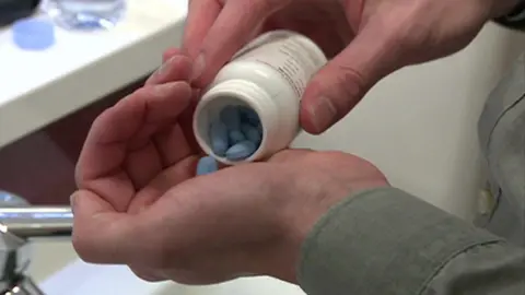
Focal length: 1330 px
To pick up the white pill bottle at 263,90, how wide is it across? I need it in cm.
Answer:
About 4.3 cm, judging by the image.
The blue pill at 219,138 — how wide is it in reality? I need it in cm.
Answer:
Probably around 0.8 cm.
